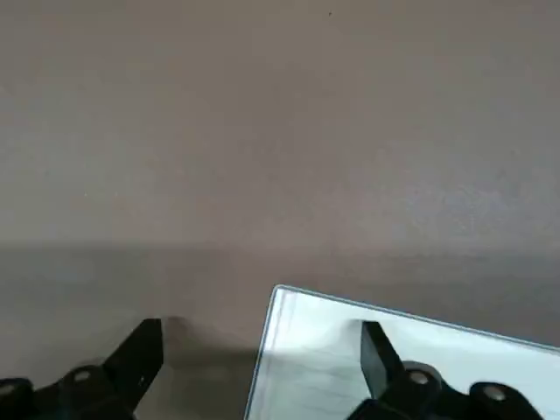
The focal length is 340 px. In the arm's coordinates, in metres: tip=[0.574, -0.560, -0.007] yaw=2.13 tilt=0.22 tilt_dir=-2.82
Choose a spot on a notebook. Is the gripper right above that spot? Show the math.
Notebook: at (319, 350)
Spot straight below the gripper: (263, 324)
Gap right in the image: about 0.024 m
Gap up in the image: about -0.008 m
Image right, in the arm's axes = (cos(yaw), sin(yaw)) = (cos(2.13), sin(2.13)) = (-0.531, 0.848)
Image up, in the arm's axes = (-sin(yaw), cos(yaw)) = (-0.848, -0.531)
Move = gap right * image right + gap up * image up = 0.024 * (-0.531, 0.848) + (-0.008) * (-0.848, -0.531) = (-0.006, 0.025) m
New position = tip + move = (0.574, -0.560) + (-0.006, 0.025) = (0.568, -0.535) m
Length of the move = sqrt((-0.006)^2 + 0.025^2) = 0.026 m
Lined up (within 0.02 m)? 0.026 >= 0.02, so no
